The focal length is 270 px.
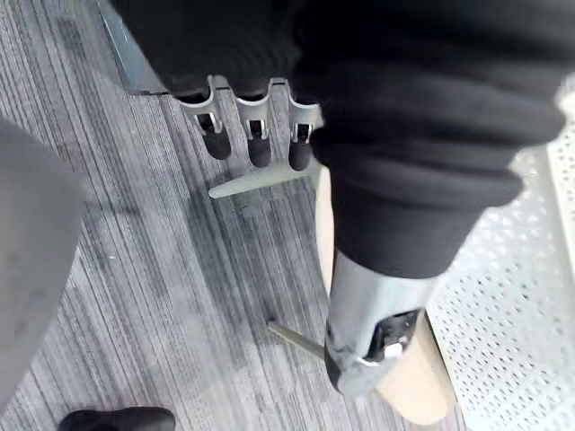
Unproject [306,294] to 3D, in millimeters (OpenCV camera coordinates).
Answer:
(32, 181, 689)

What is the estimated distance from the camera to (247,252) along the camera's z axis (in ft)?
2.026

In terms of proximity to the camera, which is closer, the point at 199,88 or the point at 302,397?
the point at 199,88

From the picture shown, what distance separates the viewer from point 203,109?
0.119m

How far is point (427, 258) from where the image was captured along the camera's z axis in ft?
0.204

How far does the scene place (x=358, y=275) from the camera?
7.1 cm

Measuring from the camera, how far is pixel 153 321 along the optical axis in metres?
0.521

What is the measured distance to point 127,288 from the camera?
0.502m

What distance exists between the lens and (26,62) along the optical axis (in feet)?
1.440

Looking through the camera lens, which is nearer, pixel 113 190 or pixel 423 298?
pixel 423 298

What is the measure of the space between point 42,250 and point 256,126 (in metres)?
0.112

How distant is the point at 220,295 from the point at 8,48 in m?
0.557

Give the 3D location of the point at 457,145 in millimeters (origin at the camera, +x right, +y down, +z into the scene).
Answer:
(29, -14, 48)

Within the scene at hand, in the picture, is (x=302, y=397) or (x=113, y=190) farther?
(x=302, y=397)

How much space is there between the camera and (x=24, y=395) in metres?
0.428

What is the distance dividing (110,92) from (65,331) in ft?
1.394

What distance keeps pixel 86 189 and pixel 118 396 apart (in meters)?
0.373

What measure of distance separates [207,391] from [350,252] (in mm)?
637

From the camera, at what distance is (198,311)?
1.842 feet

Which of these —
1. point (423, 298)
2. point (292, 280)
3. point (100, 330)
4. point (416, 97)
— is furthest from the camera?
point (292, 280)

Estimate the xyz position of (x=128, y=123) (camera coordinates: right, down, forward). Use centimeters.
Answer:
(-30.9, -18.7, 50.8)

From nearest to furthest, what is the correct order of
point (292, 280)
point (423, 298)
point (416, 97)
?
point (416, 97)
point (423, 298)
point (292, 280)

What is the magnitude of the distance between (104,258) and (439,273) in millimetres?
565
